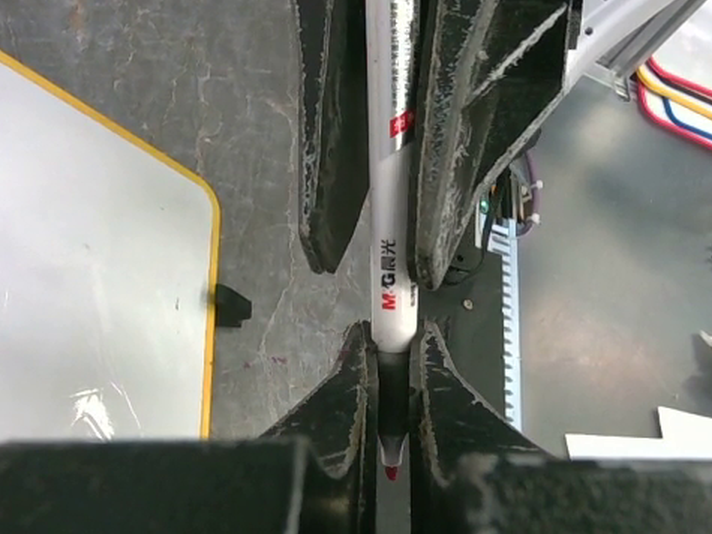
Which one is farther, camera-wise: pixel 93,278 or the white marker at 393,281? pixel 93,278
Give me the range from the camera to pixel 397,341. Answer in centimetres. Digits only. 12.7
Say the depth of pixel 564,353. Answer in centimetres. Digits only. 49.2
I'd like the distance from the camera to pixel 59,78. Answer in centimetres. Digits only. 44.3
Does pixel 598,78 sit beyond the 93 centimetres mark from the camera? no
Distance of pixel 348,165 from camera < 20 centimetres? yes
